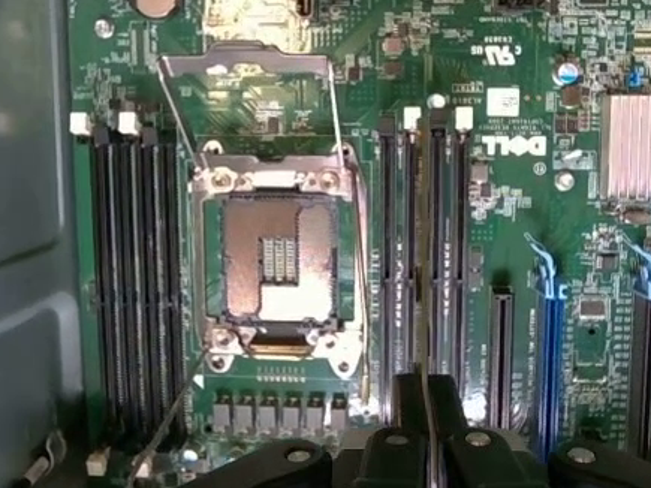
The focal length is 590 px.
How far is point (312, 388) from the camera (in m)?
0.263
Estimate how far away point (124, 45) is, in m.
0.253
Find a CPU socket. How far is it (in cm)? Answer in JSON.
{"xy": [267, 253], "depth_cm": 25.7}
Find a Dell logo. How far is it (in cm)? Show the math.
Pixel: (523, 144)
Endpoints: (484, 145), (546, 145)
Apparent size = 546 - 484 = 62 px
True size ≈ 2.6 cm
Depth = focal length · true size / apparent size = 590 · 2.6 / 62 = 24.7 cm
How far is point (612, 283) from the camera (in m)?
0.252
